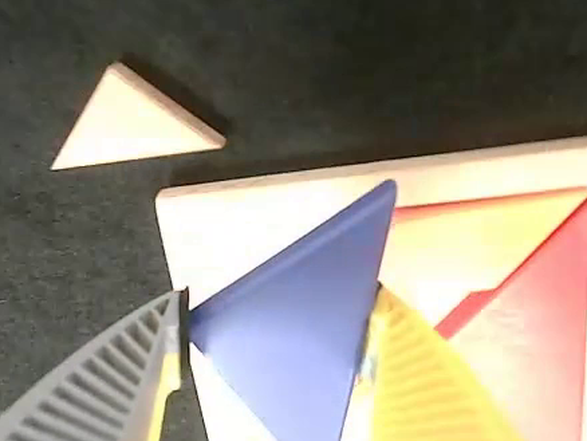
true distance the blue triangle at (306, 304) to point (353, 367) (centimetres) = 1.8
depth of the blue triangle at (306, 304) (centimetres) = 12.1
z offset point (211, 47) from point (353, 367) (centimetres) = 2.2
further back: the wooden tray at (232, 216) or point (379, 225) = wooden tray at (232, 216)
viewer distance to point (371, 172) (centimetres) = 15.5
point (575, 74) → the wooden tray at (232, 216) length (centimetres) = 8.9
